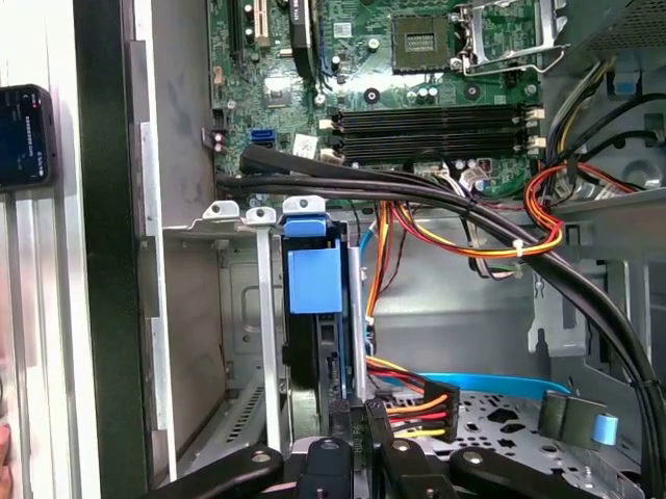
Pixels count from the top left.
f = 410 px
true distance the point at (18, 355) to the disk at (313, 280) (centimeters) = 31
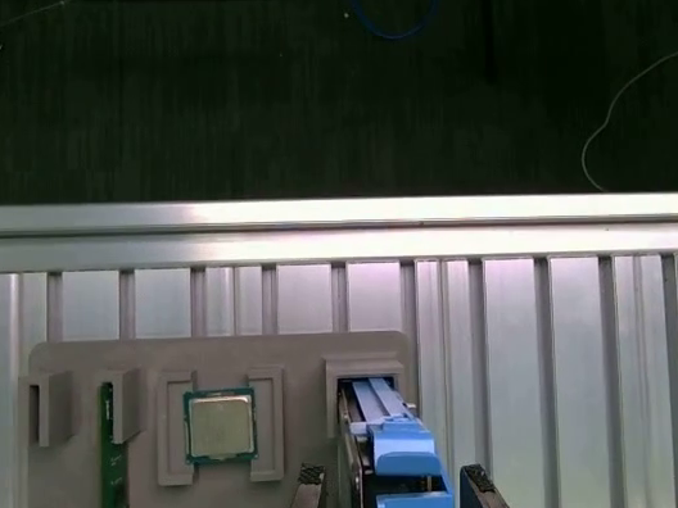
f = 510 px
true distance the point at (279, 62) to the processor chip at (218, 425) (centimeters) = 99
